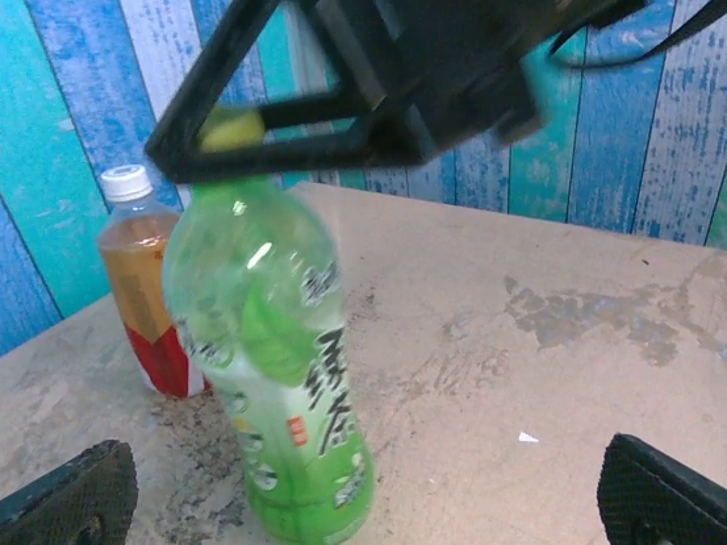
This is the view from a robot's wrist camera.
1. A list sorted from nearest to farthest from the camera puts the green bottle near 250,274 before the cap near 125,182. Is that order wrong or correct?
Correct.
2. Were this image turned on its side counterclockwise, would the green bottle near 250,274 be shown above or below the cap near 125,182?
Above.
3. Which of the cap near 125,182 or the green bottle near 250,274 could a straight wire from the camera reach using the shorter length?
The green bottle.
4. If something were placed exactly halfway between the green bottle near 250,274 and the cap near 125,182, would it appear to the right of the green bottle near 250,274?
No.
